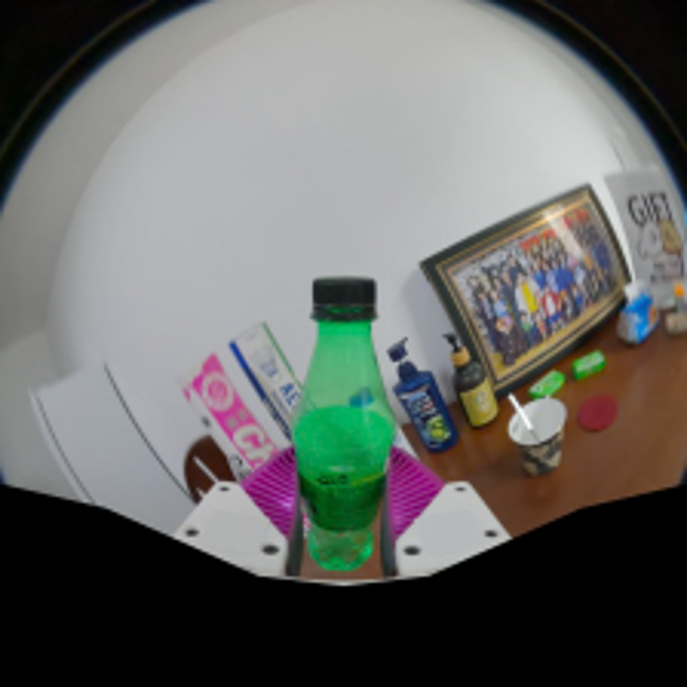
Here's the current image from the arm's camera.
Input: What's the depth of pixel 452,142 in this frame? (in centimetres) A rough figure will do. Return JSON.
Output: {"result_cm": 48}
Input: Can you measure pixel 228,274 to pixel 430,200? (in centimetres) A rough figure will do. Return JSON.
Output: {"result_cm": 55}
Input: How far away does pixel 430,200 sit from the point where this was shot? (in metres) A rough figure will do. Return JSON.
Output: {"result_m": 0.54}
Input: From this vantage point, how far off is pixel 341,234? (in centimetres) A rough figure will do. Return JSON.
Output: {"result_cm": 59}
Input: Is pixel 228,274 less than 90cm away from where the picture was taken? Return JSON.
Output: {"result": true}
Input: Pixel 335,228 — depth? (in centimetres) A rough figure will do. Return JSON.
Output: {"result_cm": 59}
